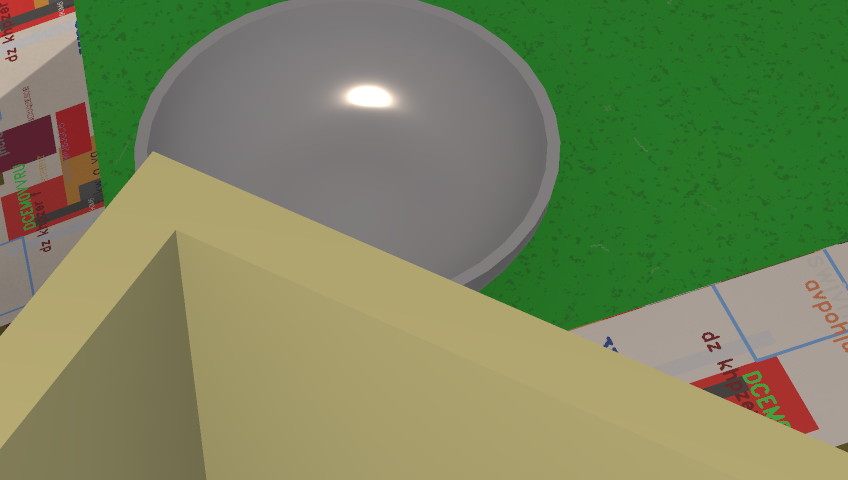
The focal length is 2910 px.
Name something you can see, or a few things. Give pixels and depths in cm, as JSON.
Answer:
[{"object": "bowl", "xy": [369, 127], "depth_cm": 71.5}]

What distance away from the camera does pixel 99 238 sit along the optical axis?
0.479 m

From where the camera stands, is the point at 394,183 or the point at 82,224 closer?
the point at 82,224

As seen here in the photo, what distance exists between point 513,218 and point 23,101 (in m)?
0.142

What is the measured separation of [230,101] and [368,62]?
1.41 inches

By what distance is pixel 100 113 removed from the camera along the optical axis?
2.379 feet

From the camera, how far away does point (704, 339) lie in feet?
2.175

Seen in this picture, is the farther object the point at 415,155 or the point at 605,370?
the point at 415,155

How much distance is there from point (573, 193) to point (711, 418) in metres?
0.256

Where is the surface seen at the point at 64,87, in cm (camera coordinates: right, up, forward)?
(-7.3, 3.1, 59.1)

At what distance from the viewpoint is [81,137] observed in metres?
0.604

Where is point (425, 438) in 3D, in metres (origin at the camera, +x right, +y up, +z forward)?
(0.000, -0.033, 0.486)

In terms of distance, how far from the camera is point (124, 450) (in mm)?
496

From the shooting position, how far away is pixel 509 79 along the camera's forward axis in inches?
27.50

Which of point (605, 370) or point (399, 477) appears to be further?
point (399, 477)

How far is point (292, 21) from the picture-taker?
0.710 m

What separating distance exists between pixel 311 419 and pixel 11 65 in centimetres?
12.0

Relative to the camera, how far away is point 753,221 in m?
0.700
